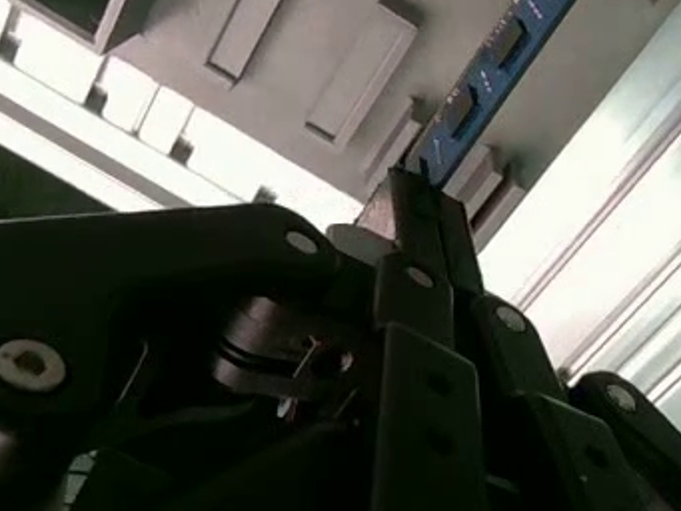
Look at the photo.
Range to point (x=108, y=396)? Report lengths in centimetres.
7.6 centimeters
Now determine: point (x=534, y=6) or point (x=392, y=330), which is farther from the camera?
point (x=534, y=6)
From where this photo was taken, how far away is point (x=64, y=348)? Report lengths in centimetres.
7.6 centimeters
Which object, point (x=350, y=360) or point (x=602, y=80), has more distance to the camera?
point (x=602, y=80)
